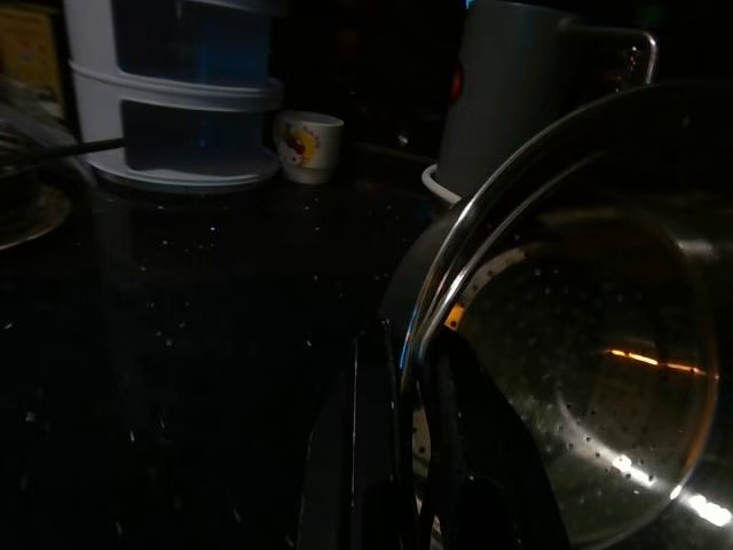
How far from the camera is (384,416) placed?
0.074 metres

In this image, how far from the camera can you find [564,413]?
161 millimetres

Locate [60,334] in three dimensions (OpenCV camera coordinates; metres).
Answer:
(-0.187, 0.042, 0.279)

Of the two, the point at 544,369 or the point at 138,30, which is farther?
the point at 138,30

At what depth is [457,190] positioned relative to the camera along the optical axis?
0.534m

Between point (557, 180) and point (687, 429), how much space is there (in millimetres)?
118

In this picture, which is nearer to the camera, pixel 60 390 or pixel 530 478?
pixel 530 478

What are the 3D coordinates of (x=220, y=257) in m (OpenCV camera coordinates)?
(-0.128, -0.007, 0.401)

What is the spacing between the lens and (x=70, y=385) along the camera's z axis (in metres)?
0.247

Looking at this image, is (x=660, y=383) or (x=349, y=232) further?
(x=349, y=232)

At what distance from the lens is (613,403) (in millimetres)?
163

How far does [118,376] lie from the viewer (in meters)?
0.260

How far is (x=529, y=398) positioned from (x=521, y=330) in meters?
0.024

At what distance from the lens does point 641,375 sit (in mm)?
164

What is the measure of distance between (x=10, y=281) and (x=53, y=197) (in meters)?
0.137

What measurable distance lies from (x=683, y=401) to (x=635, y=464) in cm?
2.9

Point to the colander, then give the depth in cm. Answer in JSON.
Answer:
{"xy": [572, 379], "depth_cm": 16.1}

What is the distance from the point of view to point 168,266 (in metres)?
0.371
